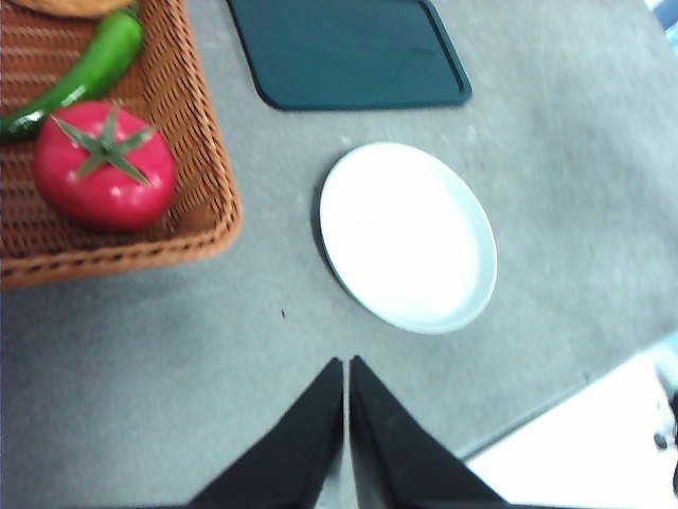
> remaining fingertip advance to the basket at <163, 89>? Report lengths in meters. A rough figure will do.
0.28 meters
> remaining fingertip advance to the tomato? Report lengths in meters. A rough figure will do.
0.17 meters
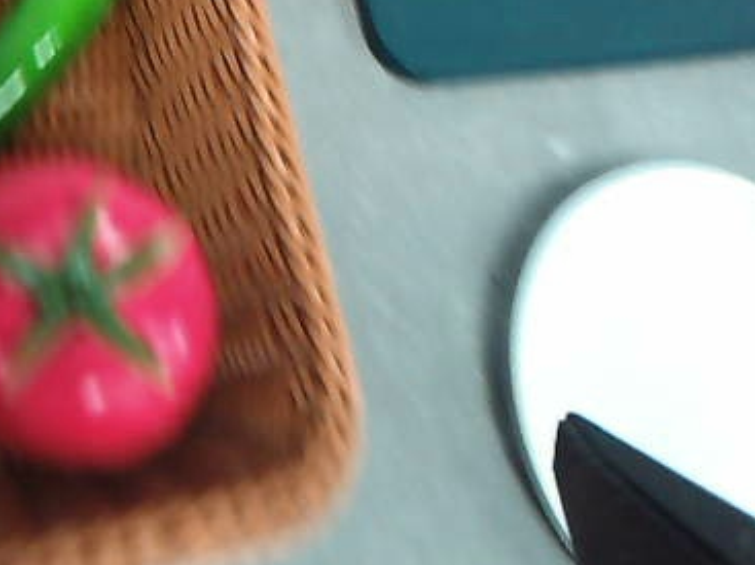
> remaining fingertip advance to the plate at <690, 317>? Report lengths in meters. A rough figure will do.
0.24 meters
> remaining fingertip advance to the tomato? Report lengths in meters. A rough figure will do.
0.10 meters
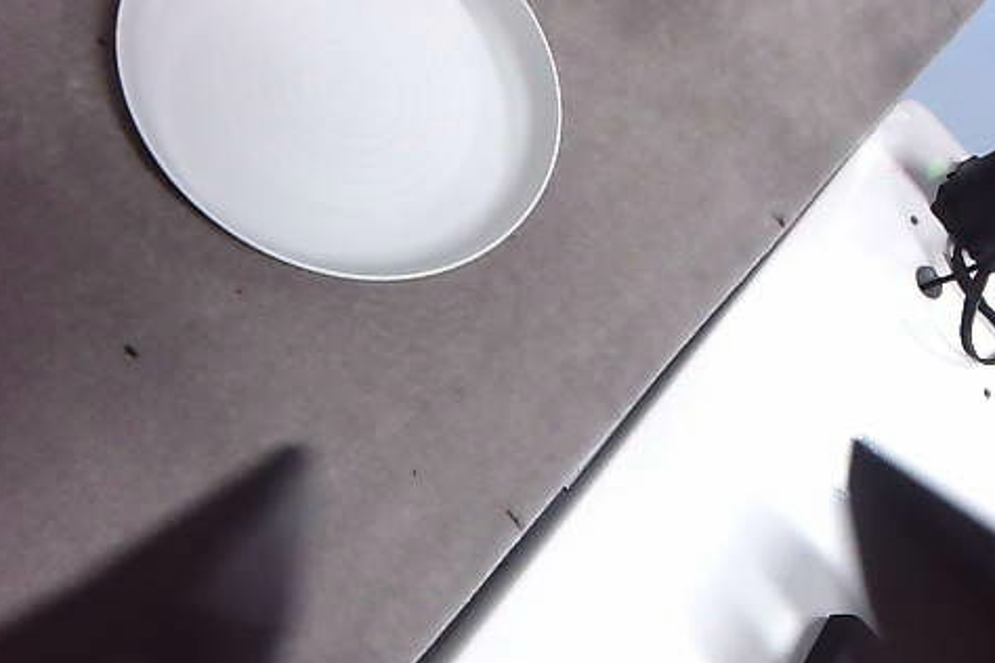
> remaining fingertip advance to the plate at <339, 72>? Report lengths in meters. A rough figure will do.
0.31 meters
